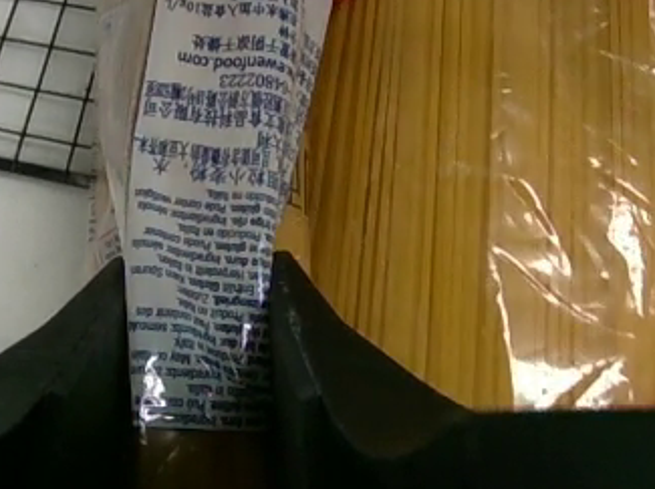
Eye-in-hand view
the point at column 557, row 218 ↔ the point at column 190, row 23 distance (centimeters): 8
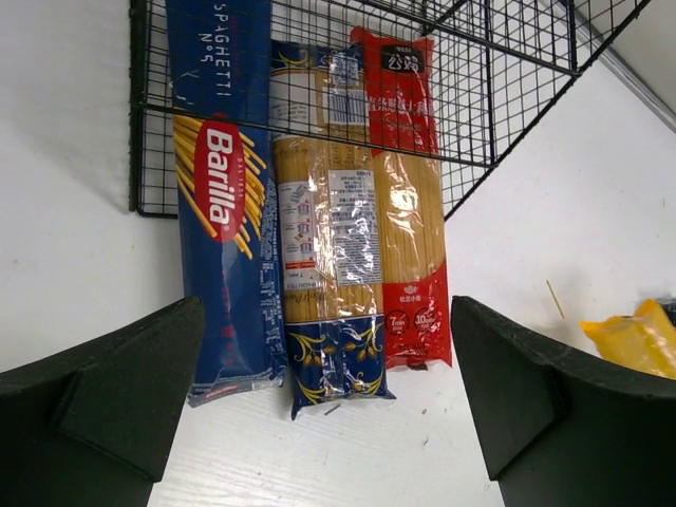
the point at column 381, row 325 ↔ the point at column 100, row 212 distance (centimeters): 21
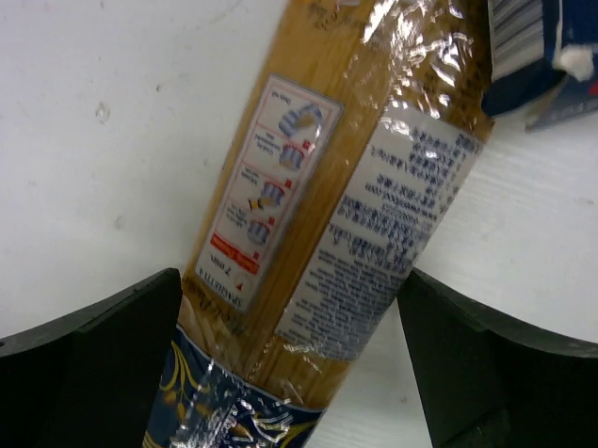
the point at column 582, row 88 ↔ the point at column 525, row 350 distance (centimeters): 5
